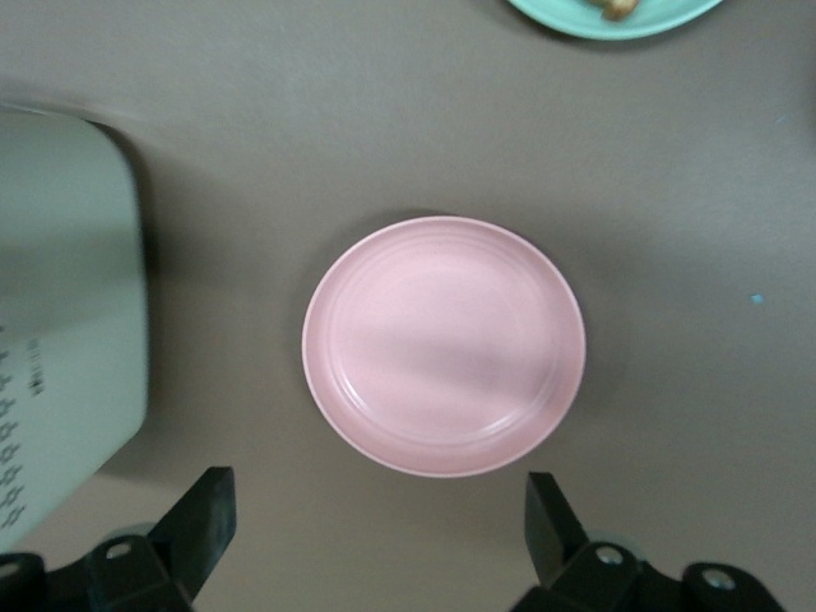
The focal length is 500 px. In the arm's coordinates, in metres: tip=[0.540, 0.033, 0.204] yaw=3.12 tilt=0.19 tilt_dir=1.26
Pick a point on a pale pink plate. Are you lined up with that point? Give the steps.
Pale pink plate: pixel (443, 330)
Spot straight below the gripper: (413, 319)
Error right in the image ≈ 0.022 m
Error up in the image ≈ -0.009 m
Image right, in the arm's axes = (cos(yaw), sin(yaw)) = (cos(3.12), sin(3.12)) = (-1.000, 0.022)
Image up, in the arm's axes = (-sin(yaw), cos(yaw)) = (-0.022, -1.000)
Move = error right × image right + error up × image up = 0.022 × (-1.000, 0.022) + (-0.009) × (-0.022, -1.000) = (-0.022, 0.009) m
Goal = tip + move = (0.540, 0.033) + (-0.022, 0.009) = (0.518, 0.042) m
Distance to move = √((-0.022)² + 0.009²) = 0.024 m
Lined up (within 0.02 m)? 0.024 ≥ 0.02, so no
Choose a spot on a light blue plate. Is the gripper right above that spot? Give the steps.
Light blue plate: pixel (574, 22)
Spot straight below the gripper: (413, 319)
Error right in the image ≈ 0.101 m
Error up in the image ≈ 0.188 m
Image right, in the arm's axes = (cos(yaw), sin(yaw)) = (cos(3.12), sin(3.12)) = (-1.000, 0.022)
Image up, in the arm's axes = (-sin(yaw), cos(yaw)) = (-0.022, -1.000)
Move = error right × image right + error up × image up = 0.101 × (-1.000, 0.022) + 0.188 × (-0.022, -1.000) = (-0.105, -0.186) m
Goal = tip + move = (0.540, 0.033) + (-0.105, -0.186) = (0.435, -0.153) m
Distance to move = √((-0.105)² + (-0.186)²) = 0.214 m
Lined up (within 0.02 m)? 0.214 ≥ 0.02, so no
